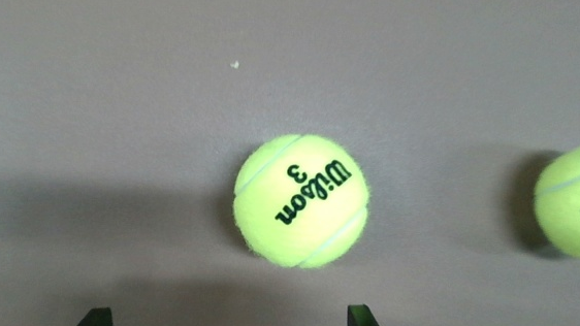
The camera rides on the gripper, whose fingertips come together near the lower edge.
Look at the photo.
| claw alignment to the yellow-green tennis ball located at (560, 184) | 177 mm right / 47 mm up. |
| the yellow-green tennis ball located at (560, 184) distance from lens | 215 mm. |
